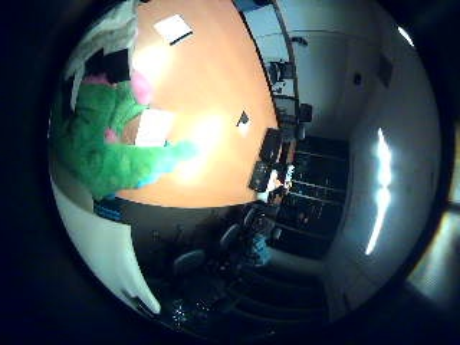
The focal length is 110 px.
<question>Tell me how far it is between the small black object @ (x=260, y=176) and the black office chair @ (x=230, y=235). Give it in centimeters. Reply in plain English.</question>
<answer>The estimated distance from the black office chair @ (x=230, y=235) to the small black object @ (x=260, y=176) is 132.6cm.</answer>
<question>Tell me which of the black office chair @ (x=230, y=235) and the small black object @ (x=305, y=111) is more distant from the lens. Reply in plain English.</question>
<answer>Between the black office chair @ (x=230, y=235) and the small black object @ (x=305, y=111), the object deeper in the scene is the black office chair.</answer>
